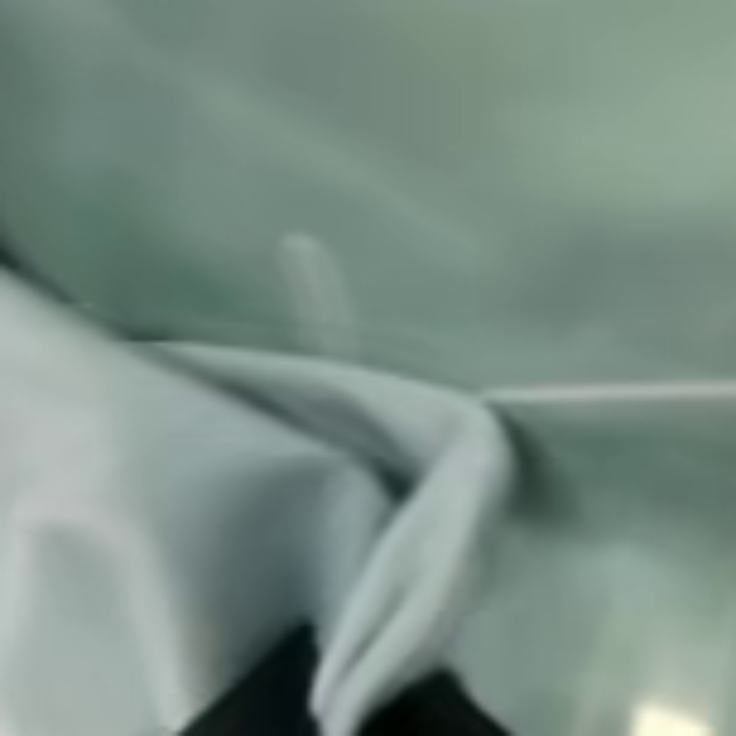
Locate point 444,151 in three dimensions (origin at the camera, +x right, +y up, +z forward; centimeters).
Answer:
(1.0, 2.9, 15.1)

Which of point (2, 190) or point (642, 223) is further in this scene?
point (2, 190)

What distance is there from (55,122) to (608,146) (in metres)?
0.112

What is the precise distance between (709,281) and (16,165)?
14.3 cm

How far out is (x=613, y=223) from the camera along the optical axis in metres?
0.140

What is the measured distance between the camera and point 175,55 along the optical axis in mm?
172

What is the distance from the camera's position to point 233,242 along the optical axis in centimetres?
19.1

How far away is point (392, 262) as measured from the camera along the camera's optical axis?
0.556ft

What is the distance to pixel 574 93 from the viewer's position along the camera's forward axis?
13.3 centimetres

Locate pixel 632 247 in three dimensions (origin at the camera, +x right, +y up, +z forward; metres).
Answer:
(0.033, 0.015, 0.141)

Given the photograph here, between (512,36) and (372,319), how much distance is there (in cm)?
5.8

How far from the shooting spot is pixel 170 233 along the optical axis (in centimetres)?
20.1

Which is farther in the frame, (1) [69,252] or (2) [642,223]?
(1) [69,252]

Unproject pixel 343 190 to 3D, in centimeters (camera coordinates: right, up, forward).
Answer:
(-0.4, 2.7, 16.7)

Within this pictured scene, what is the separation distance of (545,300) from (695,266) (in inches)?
0.94

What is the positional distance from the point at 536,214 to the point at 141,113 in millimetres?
75

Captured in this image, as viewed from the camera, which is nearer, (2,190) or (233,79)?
(233,79)

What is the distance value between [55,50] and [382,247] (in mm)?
70

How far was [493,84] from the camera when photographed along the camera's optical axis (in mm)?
140

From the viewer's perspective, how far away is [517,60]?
0.445 ft

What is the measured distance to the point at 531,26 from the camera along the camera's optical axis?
0.132 meters
